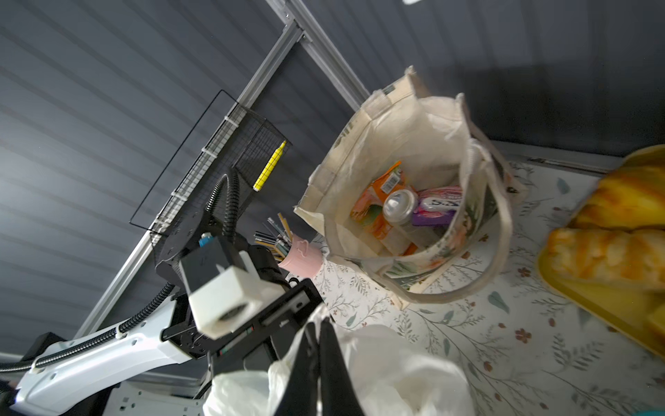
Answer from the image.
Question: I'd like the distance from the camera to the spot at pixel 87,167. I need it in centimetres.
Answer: 49.7 cm

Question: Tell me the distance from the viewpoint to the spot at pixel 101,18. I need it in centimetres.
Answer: 43.7 cm

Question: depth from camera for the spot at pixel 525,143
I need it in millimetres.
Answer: 440 mm

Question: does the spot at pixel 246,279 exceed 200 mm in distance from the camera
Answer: no

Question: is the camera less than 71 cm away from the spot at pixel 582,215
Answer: yes

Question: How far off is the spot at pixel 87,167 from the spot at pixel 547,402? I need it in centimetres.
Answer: 84.5 cm

